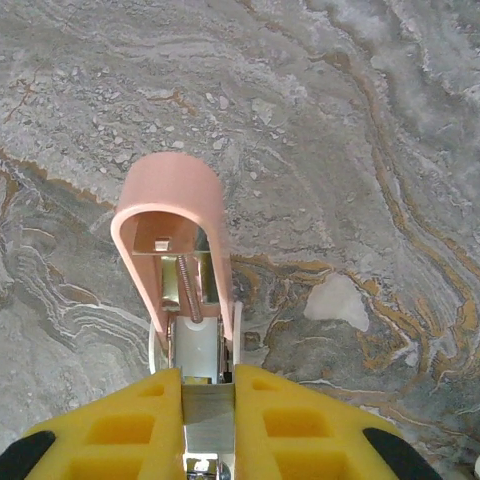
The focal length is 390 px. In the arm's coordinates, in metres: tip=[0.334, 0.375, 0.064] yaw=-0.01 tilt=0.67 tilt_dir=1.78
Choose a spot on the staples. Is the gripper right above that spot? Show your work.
Staples: pixel (208, 412)
Going straight down, the gripper lands at: (208, 388)
Error right in the picture ≈ 0.001 m
Error up in the picture ≈ -0.005 m
Picture right, in the arm's axes = (cos(yaw), sin(yaw)) = (cos(-0.01), sin(-0.01)) = (1.000, -0.010)
Picture up, in the arm's axes = (-sin(yaw), cos(yaw)) = (0.010, 1.000)
Move = error right * picture right + error up * picture up = 0.001 * (1.000, -0.010) + (-0.005) * (0.010, 1.000) = (0.001, -0.005) m
New position = tip + move = (0.334, 0.375) + (0.001, -0.005) = (0.335, 0.370) m
Distance to move = sqrt(0.001^2 + (-0.005)^2) = 0.005 m
Lined up (within 0.02 m)? 0.005 < 0.02, so yes
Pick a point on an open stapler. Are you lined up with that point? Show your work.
Open stapler: pixel (175, 225)
Going straight down, the gripper lands at: (208, 388)
Error right in the picture ≈ -0.002 m
Error up in the picture ≈ 0.036 m
Picture right, in the arm's axes = (cos(yaw), sin(yaw)) = (cos(-0.01), sin(-0.01)) = (1.000, -0.010)
Picture up, in the arm's axes = (-sin(yaw), cos(yaw)) = (0.010, 1.000)
Move = error right * picture right + error up * picture up = -0.002 * (1.000, -0.010) + 0.036 * (0.010, 1.000) = (-0.002, 0.036) m
New position = tip + move = (0.334, 0.375) + (-0.002, 0.036) = (0.332, 0.411) m
Distance to move = sqrt((-0.002)^2 + 0.036^2) = 0.036 m
Lined up (within 0.02 m)? 0.036 >= 0.02, so no
